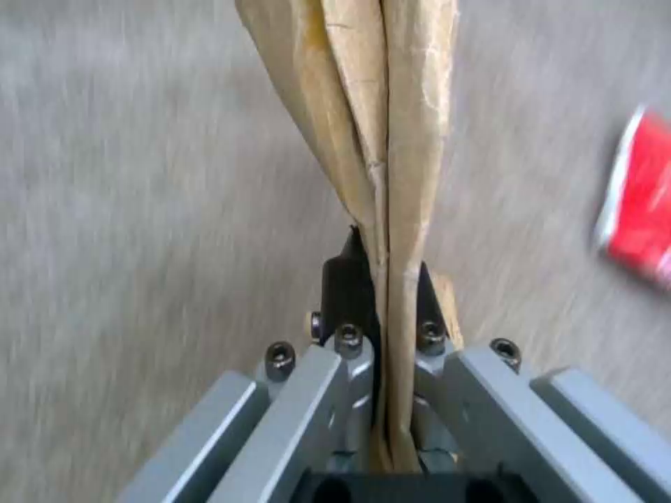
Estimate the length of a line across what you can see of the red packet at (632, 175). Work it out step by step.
Physical size ≈ 12.3 cm
Opposite edges: (632, 115), (632, 269)
Size in the image = 269 − 115 = 154 px
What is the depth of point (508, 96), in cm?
27.3
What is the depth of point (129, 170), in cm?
15.3
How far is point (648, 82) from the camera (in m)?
0.365
